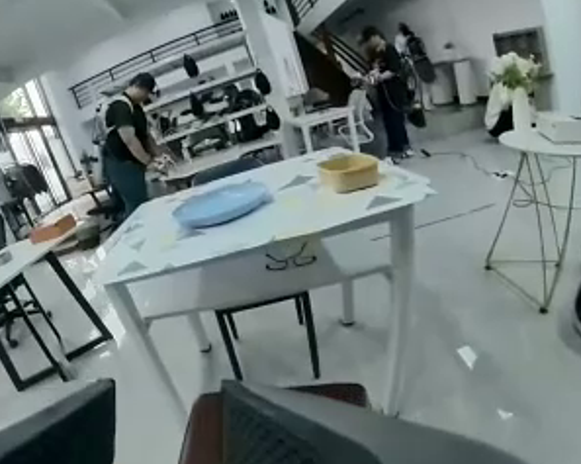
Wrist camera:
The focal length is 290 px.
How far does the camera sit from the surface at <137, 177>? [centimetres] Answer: Somewhere near 226.8 cm.
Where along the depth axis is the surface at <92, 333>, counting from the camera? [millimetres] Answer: About 1514 mm from the camera.
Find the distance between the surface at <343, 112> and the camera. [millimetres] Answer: 3076 mm, roughly.
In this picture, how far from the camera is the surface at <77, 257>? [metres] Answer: The camera is 2.895 m from the surface at <77, 257>.
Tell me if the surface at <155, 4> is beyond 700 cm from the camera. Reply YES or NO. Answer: NO
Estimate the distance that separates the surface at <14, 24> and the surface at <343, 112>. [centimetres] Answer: Somewhere around 359.4 cm.
